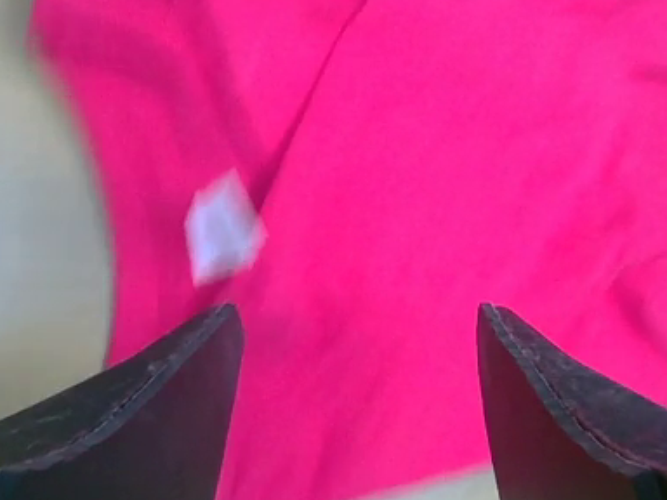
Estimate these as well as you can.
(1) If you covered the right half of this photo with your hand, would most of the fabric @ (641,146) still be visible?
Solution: no
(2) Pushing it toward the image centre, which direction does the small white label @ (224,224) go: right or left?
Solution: right
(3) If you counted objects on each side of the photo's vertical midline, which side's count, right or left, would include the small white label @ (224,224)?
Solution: left
